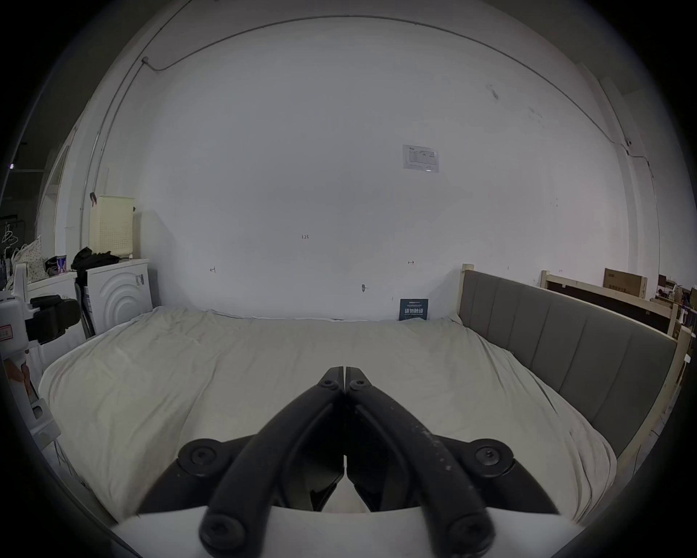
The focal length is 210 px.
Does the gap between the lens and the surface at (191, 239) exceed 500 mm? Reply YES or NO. YES
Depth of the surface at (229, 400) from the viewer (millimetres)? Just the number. 441
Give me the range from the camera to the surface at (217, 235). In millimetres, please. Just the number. 1141
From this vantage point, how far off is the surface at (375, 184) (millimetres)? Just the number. 1096
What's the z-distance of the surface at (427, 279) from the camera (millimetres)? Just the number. 1180
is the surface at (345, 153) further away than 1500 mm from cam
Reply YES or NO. NO
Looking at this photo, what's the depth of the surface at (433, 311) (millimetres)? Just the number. 1209
